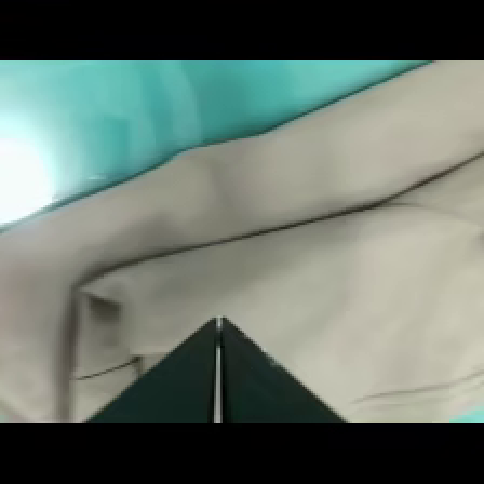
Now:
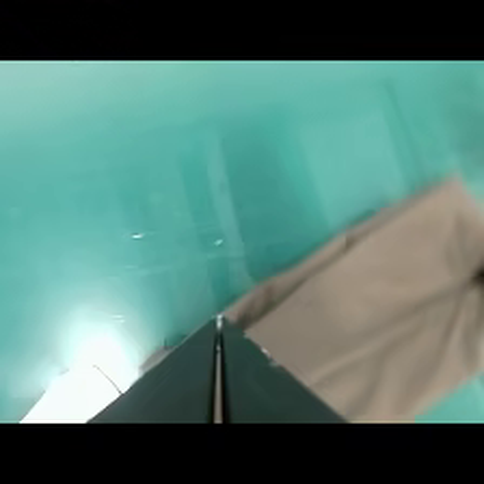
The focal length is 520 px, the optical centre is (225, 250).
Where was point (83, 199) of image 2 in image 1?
out of view
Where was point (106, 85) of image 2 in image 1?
out of view
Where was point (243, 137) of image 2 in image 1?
out of view
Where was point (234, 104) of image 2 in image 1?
out of view
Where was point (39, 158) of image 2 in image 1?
out of view
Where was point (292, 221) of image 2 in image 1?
out of view
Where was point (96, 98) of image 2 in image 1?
out of view
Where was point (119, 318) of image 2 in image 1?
out of view
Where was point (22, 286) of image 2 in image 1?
out of view
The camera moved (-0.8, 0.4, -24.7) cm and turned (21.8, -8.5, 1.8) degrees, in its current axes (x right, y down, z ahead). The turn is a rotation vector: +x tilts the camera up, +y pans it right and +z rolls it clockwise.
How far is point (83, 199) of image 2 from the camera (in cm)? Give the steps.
In image 1: out of view, so can't triangulate
Depth ≈ 48.6 cm
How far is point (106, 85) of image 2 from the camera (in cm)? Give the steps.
In image 1: out of view, so can't triangulate
Depth ≈ 51.4 cm
